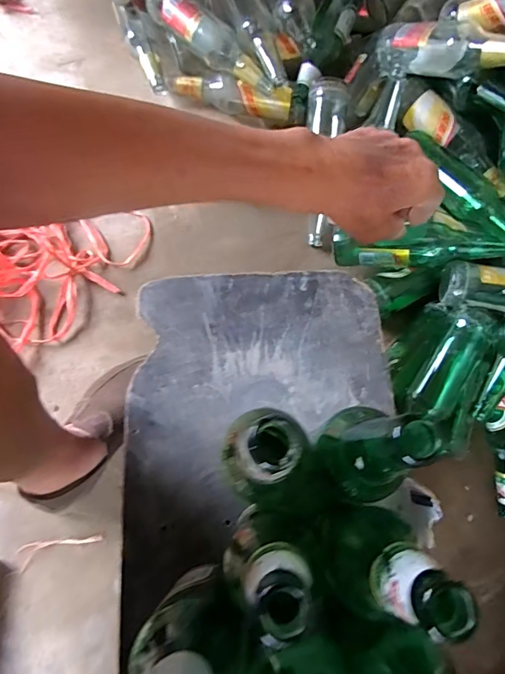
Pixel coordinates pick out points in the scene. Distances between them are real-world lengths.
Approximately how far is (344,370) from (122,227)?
49.2 centimetres

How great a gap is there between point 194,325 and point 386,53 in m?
0.59

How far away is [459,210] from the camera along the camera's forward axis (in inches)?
23.78

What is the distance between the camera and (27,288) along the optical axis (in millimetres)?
708

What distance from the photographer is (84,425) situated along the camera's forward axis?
604 millimetres

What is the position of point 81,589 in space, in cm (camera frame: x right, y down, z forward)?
(-24.5, 36.2, 63.6)

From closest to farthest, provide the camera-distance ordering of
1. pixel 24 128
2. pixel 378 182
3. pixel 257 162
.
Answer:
pixel 24 128
pixel 257 162
pixel 378 182

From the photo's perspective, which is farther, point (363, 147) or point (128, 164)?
point (363, 147)

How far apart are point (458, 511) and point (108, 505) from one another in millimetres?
543

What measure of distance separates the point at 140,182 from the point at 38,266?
1.855ft

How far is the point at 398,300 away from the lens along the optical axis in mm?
679

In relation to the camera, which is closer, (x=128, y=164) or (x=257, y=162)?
(x=128, y=164)

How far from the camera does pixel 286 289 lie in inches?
20.42

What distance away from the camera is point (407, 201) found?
0.33 meters

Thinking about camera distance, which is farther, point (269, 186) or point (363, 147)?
point (363, 147)

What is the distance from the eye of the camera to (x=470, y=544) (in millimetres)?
644

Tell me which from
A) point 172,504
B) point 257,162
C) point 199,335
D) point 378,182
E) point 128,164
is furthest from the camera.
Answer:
point 199,335

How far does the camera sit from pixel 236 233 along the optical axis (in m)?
0.74

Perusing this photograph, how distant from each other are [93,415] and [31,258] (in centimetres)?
30.7

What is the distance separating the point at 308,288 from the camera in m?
0.52

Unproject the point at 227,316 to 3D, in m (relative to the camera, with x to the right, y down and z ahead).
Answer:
(-0.028, -0.025, 0.508)

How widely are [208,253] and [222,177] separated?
1.619 ft

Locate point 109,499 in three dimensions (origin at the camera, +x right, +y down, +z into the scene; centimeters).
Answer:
(-21.4, 24.4, 66.2)
